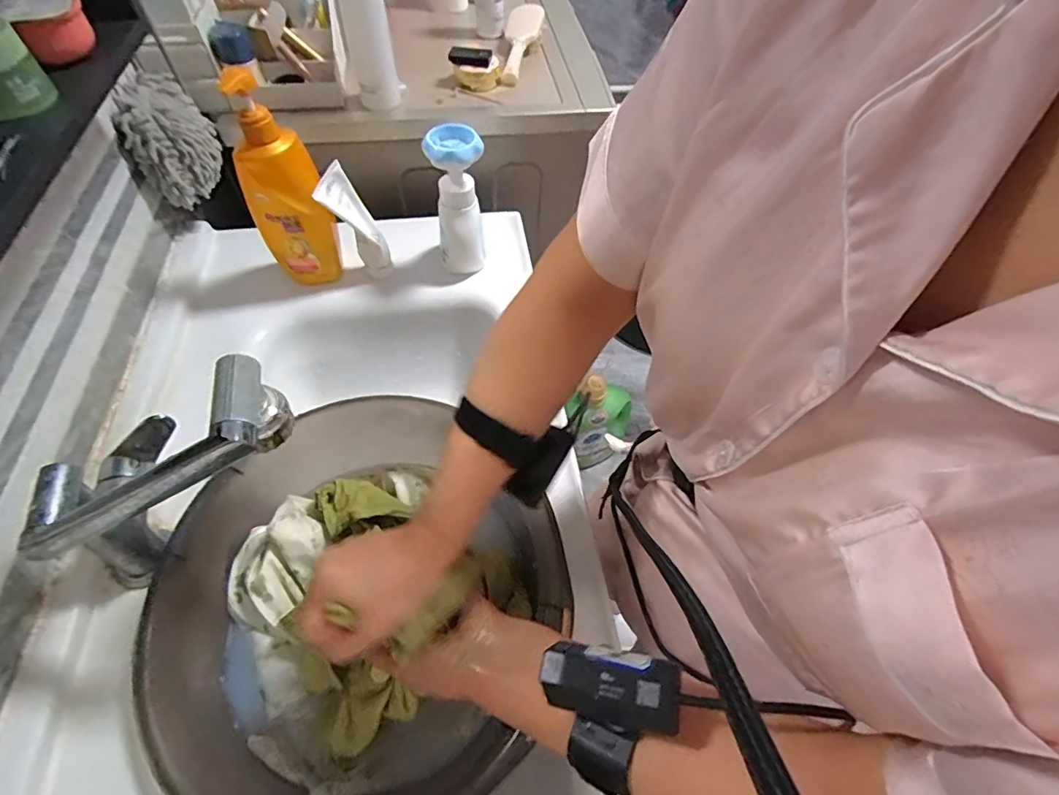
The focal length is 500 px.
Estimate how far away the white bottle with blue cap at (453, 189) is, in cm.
69.2
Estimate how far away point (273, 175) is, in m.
0.601
